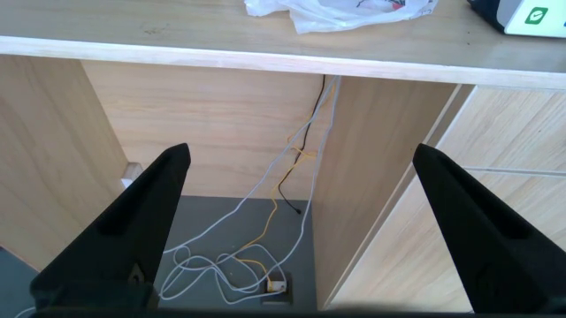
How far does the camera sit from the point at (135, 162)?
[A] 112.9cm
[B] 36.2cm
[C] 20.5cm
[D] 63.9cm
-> [A] 112.9cm
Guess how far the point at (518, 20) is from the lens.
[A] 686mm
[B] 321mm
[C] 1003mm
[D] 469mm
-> [B] 321mm
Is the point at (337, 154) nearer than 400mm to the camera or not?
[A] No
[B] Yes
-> [A] No
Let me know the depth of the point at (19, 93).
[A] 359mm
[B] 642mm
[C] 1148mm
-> [B] 642mm
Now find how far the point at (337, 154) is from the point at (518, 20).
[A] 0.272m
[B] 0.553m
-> [B] 0.553m
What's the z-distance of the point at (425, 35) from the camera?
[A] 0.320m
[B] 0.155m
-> [A] 0.320m
